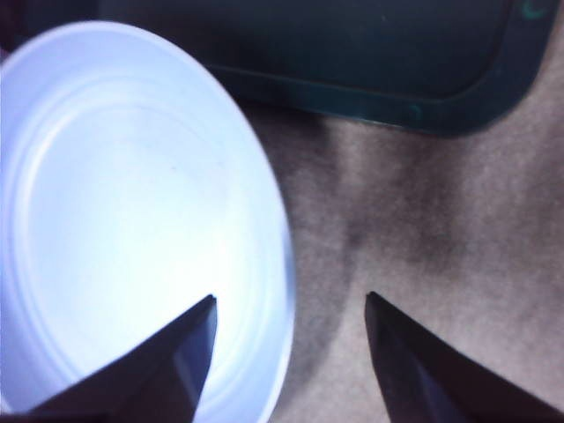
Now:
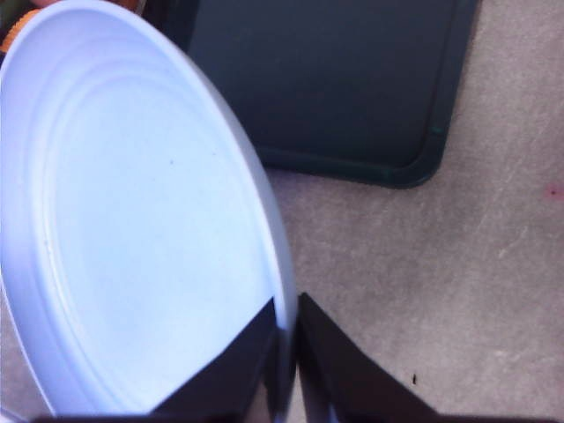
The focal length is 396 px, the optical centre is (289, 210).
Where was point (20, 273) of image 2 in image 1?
out of view
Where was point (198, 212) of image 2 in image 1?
out of view
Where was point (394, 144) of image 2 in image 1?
[434, 47]
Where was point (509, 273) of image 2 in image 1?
out of view
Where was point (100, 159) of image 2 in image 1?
out of view
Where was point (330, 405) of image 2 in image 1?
on the gripper
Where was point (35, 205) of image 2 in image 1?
out of view
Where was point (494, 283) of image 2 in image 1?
out of view
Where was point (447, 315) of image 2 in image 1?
[515, 374]
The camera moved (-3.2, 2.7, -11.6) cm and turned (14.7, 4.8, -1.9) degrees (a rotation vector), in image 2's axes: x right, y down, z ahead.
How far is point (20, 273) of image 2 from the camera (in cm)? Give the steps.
In image 1: out of view, so can't triangulate
Estimated depth ≈ 21.8 cm
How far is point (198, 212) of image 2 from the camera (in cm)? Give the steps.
In image 1: out of view, so can't triangulate
Estimated depth ≈ 15.1 cm
